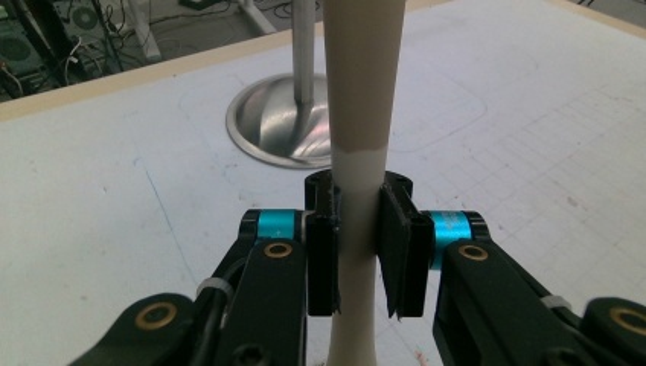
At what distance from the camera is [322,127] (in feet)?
1.01

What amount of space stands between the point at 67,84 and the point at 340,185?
5.378ft

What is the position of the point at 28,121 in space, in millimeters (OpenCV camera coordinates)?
(-279, -58, 310)

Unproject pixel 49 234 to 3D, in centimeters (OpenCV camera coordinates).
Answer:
(-19.4, 3.6, 23.3)

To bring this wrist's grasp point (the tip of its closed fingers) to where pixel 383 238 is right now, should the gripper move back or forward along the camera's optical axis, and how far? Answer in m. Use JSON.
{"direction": "back", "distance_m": 0.024}

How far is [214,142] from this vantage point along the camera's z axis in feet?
0.98

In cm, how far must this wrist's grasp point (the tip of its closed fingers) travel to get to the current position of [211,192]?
17.8

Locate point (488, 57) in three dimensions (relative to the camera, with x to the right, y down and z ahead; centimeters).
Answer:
(21.2, -16.1, 42.2)

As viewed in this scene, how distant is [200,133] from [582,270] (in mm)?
324

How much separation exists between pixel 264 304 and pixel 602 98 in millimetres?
466

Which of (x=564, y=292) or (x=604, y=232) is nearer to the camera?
(x=564, y=292)

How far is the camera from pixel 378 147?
0.259 feet

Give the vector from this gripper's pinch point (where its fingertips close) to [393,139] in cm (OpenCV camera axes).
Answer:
(5.7, -4.8, 19.8)

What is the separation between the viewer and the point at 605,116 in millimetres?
347

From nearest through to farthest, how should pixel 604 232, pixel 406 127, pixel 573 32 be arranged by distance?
1. pixel 604 232
2. pixel 406 127
3. pixel 573 32

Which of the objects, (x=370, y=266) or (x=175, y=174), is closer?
(x=370, y=266)

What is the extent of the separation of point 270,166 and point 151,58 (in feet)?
4.92

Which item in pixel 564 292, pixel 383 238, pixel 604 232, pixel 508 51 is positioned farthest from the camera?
pixel 508 51

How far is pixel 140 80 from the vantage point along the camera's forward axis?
370 millimetres

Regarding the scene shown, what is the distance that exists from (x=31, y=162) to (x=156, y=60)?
1.42 m

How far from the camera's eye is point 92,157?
28.2 centimetres

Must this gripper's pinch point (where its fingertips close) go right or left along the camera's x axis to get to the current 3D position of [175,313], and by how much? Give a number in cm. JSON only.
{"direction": "left", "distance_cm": 3.5}

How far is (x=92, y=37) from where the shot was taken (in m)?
1.31

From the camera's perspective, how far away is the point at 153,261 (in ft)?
0.73

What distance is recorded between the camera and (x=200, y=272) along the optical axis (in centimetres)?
21.8

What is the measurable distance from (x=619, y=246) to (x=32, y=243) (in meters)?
0.42

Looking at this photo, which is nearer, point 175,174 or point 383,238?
point 383,238
